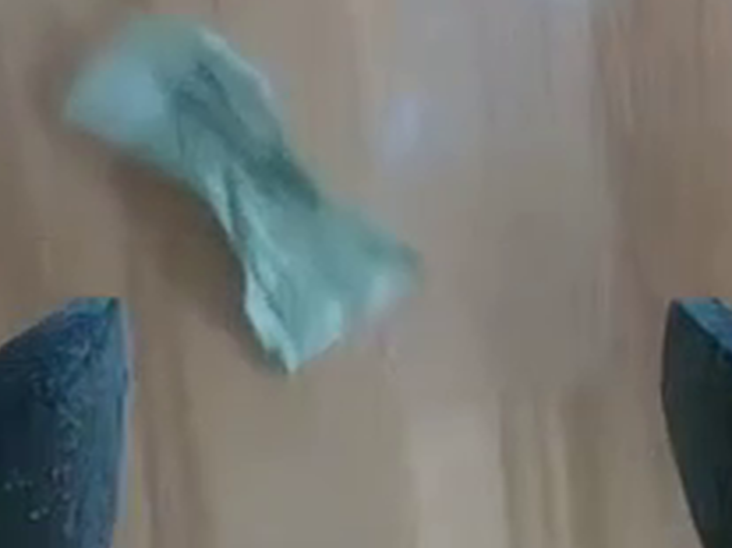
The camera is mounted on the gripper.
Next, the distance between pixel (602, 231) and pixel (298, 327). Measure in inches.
They're about 2.3 in apart.

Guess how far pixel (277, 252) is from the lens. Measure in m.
The depth is 0.182 m.

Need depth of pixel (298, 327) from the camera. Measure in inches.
Looks like 7.4 in.

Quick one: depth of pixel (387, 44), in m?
Around 0.193 m.

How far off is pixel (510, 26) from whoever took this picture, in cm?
Around 20.1 cm.

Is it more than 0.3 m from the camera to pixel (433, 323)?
No.

